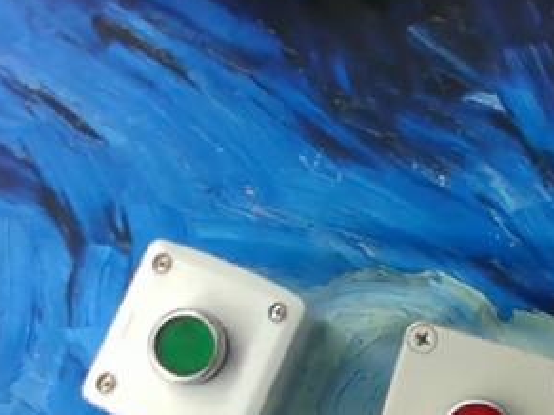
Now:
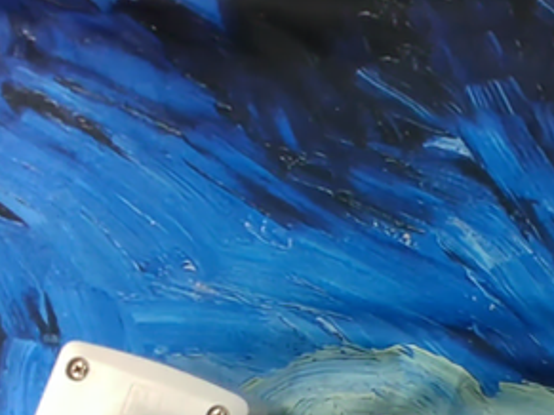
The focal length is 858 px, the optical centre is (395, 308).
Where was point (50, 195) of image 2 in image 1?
[130, 119]
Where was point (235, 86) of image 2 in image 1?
[298, 34]
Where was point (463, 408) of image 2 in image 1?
[480, 329]
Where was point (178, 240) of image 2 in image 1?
[240, 167]
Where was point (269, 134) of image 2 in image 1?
[326, 79]
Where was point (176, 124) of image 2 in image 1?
[245, 64]
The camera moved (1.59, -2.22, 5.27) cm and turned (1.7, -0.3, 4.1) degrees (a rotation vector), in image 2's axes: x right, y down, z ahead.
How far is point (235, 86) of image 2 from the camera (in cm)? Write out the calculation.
In image 1: (298, 34)
Lens distortion: small
Without the rotation = (298, 34) rotated by (-1.7, 0.3, -4.1) degrees = (285, 69)
Shift in x = 285 − 235 = 50 px
Pixels from centre = 285 − 395 = -110 px
Depth = (focal length × move right − pixels from centre × move ahead) ÷ shift = (858 × 1.59 − (-110) × 5.27) ÷ 50 = (1364.22 − (-579.7)) ÷ 50 = 1943.92 ÷ 50 = 38.9 cm
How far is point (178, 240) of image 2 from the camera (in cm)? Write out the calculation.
In image 1: (240, 167)
Lens distortion: small
Without the rotation = (240, 167) rotated by (-1.7, 0.3, -4.1) degrees = (237, 204)
Shift in x = 237 − 178 = 59 px
Pixels from centre = 237 − 395 = -158 px
Depth = (focal length × move right − pixels from centre × move ahead) ÷ shift = (858 × 1.59 − (-158) × 5.27) ÷ 59 = (1364.22 − (-832.66)) ÷ 59 = 2196.88 ÷ 59 = 37.2 cm
